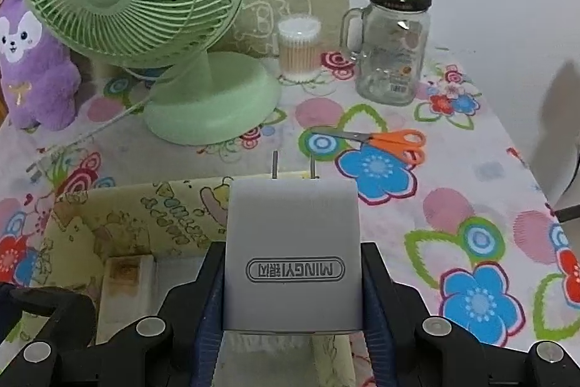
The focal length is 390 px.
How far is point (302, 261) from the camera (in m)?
0.103
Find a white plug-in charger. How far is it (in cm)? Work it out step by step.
Position in the image: (294, 240)
Opposite edges: (225, 255), (360, 255)
Apparent size = 360 - 225 = 135 px
Real size ≈ 3.8 cm
Distance = focal length · real size / apparent size = 390 · 3.8 / 135 = 11.0 cm
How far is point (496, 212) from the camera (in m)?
0.343
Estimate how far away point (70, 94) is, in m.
0.452
